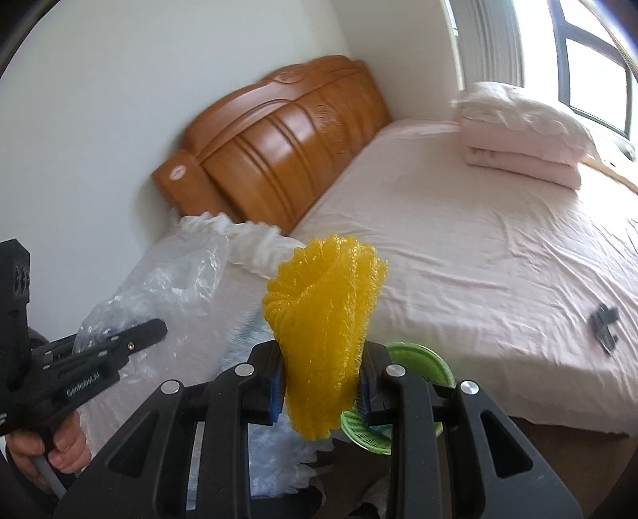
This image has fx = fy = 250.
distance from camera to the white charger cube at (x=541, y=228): Not in the image
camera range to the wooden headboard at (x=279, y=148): 86.4 cm
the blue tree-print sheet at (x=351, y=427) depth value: Not found
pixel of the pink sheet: (x=479, y=256)
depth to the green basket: 53.4 cm
